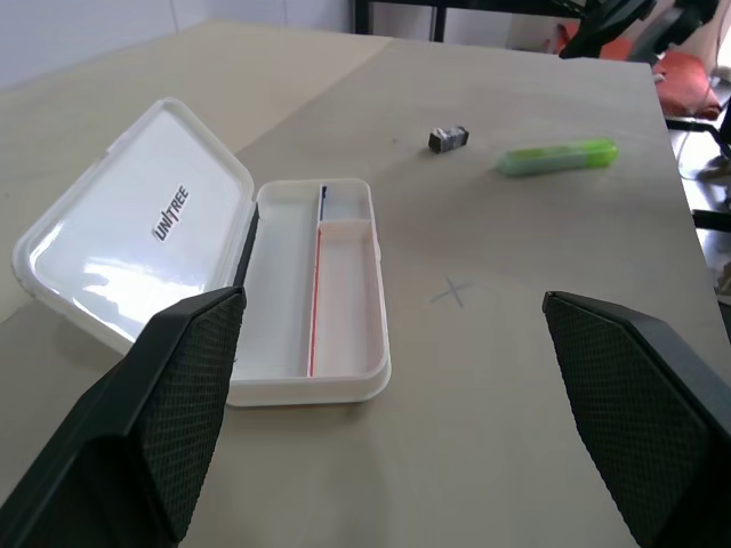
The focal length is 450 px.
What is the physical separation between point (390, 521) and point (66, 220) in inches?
6.79

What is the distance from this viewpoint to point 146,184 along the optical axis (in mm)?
225

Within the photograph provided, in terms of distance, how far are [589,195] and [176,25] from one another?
2.450ft

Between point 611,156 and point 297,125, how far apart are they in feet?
0.964

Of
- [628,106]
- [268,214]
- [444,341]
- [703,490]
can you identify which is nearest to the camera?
[703,490]

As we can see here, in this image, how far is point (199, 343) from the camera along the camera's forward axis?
76 millimetres

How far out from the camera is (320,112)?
479 millimetres

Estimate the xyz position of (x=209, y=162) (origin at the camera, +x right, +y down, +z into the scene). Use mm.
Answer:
(-98, -72, 285)

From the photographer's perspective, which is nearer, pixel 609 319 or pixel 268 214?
pixel 609 319

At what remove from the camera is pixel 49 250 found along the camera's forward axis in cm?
17.0

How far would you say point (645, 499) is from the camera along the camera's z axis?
68 mm

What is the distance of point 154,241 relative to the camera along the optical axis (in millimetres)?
219

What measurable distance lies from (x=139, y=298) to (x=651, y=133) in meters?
0.489

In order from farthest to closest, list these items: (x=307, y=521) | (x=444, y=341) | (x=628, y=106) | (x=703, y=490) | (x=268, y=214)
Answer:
(x=628, y=106) → (x=268, y=214) → (x=444, y=341) → (x=307, y=521) → (x=703, y=490)

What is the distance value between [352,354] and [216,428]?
141mm

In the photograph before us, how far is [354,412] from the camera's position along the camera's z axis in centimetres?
20.0

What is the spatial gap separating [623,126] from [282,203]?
0.368 meters

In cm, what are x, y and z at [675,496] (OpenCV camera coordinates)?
(4.3, 3.1, 6.2)

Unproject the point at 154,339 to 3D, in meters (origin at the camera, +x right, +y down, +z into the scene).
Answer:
(-0.033, 0.010, 0.070)

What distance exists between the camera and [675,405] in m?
0.062

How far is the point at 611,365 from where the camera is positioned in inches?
3.01

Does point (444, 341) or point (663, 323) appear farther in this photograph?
point (444, 341)

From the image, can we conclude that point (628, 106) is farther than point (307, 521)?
Yes
